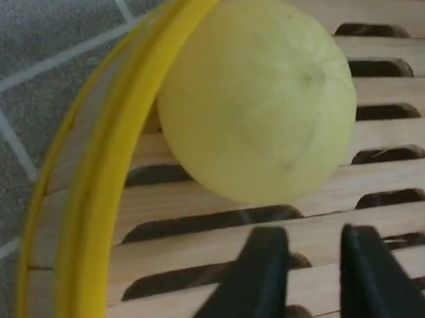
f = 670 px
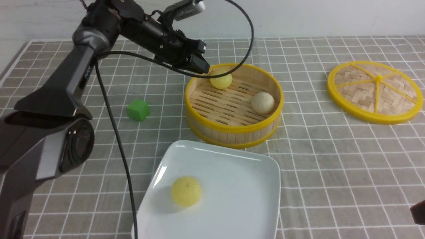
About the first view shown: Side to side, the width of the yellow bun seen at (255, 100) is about 5 cm.
